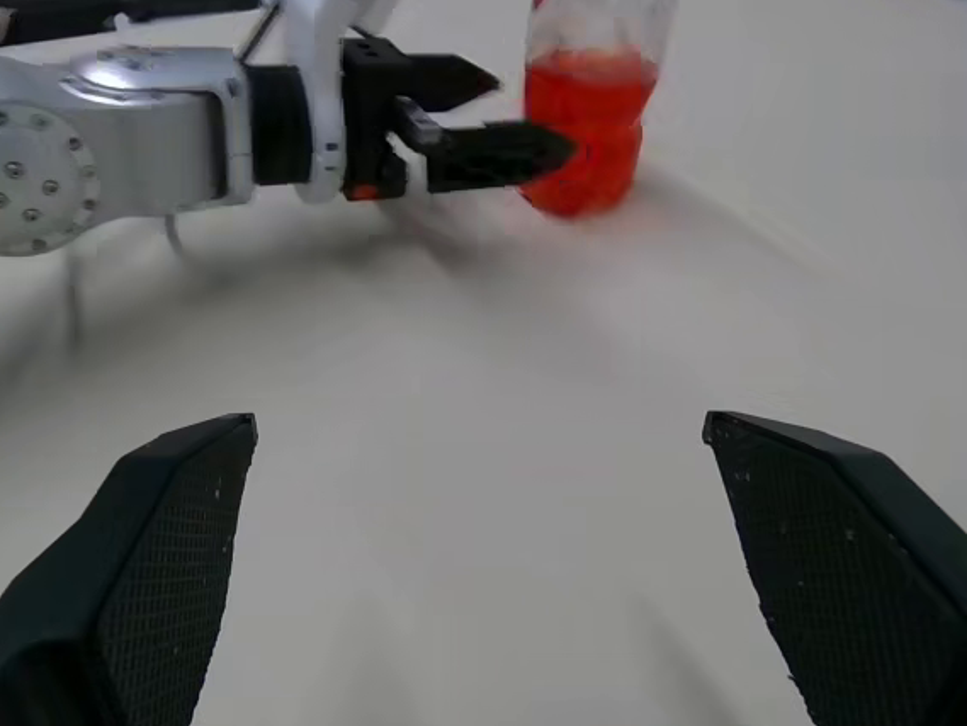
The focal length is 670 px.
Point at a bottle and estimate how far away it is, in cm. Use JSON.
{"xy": [602, 14], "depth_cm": 28.4}
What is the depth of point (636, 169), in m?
0.381
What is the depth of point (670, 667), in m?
0.185
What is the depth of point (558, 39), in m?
0.293
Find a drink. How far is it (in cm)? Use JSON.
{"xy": [587, 94], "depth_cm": 29.9}
